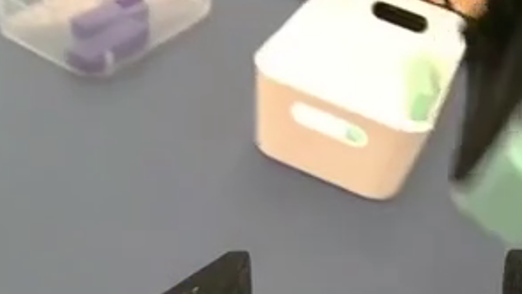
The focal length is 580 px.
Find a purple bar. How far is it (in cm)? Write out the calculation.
Location: (121, 39)
Edge pixels: (72, 67), (147, 31)
Span in pixels = sqrt((147 - 72)^2 + (67 - 31)^2) = 83 px
Real span ≈ 7.0 cm
Depth = focal length * real span / span in pixels = 580 * 7.0 / 83 = 48.9 cm
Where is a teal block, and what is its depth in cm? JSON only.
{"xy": [515, 197], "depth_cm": 14.3}
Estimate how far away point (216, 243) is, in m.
0.39
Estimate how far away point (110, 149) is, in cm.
43.2
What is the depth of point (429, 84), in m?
0.51
